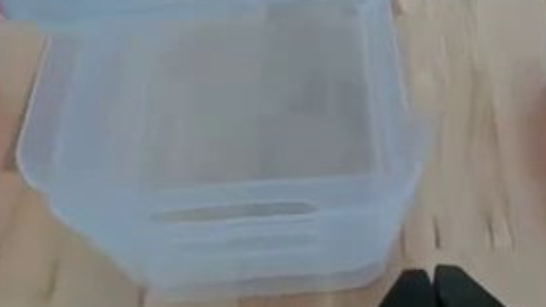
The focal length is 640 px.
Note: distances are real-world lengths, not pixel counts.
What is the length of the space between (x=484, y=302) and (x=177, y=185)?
261 millimetres

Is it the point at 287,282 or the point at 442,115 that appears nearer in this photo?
the point at 287,282

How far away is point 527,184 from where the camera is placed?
0.315m

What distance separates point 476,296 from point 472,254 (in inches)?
8.65

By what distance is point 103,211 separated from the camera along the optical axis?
228mm

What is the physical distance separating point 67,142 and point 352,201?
115mm

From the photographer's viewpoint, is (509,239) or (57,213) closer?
(57,213)

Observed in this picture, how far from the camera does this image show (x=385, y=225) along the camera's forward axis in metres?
0.239

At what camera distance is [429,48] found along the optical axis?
376mm

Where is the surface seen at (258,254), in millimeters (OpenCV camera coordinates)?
(-5, 40, 253)

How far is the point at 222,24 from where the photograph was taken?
1.322 ft

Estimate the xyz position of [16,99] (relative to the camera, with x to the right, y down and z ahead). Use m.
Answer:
(-0.145, -0.030, 0.388)

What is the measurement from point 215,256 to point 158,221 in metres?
0.031

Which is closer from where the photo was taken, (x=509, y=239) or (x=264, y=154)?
(x=509, y=239)

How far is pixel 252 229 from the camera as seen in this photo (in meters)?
0.236

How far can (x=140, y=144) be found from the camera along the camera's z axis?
355 millimetres

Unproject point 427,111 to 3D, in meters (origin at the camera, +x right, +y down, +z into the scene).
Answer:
(0.086, -0.023, 0.349)

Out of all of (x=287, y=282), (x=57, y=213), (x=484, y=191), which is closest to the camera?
(x=57, y=213)

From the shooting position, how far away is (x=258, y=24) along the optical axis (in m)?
0.400

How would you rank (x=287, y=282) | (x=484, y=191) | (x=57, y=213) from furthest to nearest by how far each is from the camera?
(x=484, y=191), (x=287, y=282), (x=57, y=213)

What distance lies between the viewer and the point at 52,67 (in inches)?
10.40

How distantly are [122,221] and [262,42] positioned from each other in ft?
0.614

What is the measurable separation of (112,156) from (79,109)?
0.241 ft
